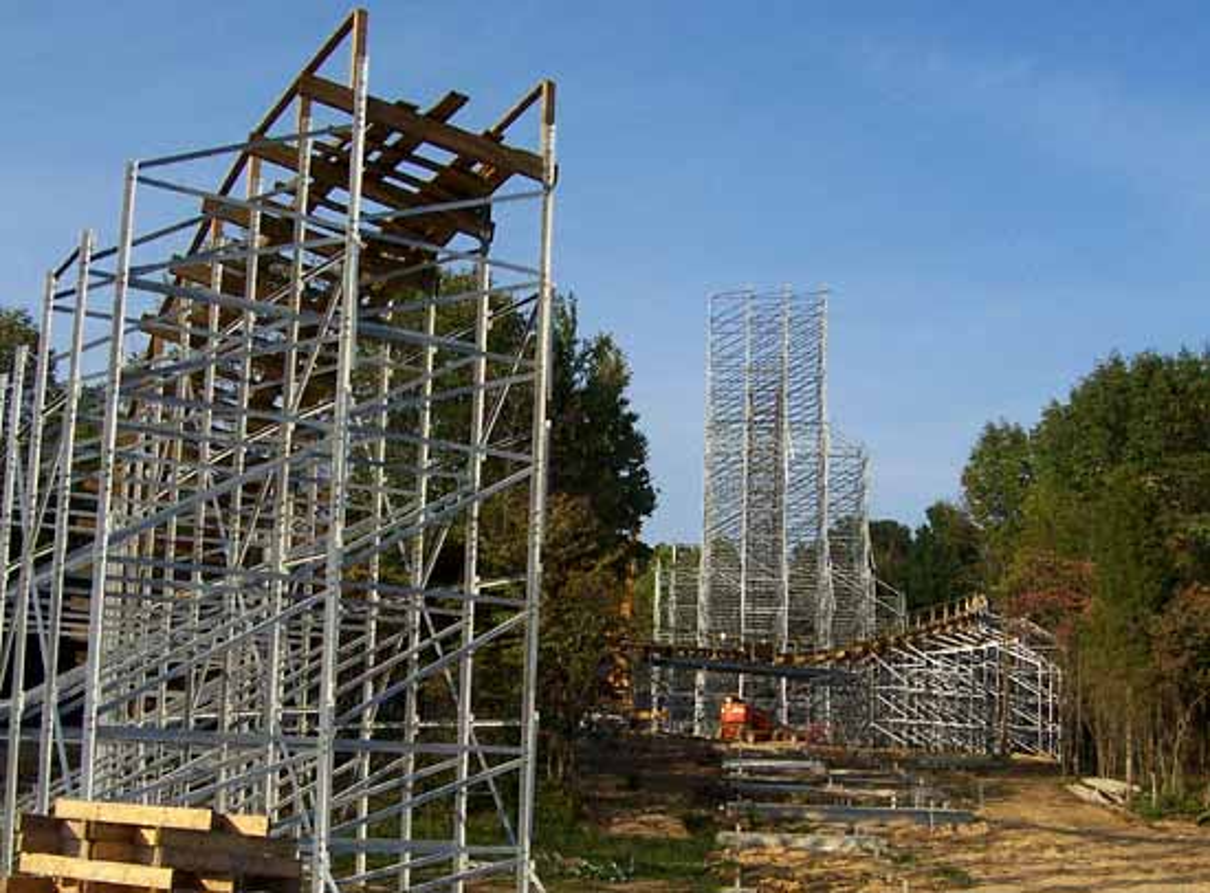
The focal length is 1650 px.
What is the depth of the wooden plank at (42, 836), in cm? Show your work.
Endpoints: (20, 838), (64, 838)
Real span ≈ 29.0 cm
Apparent span = 64 − 20 = 44 px
Distance = focal length × real span ÷ apparent span = 1650 × 29.0 ÷ 44 = 1087.5 cm
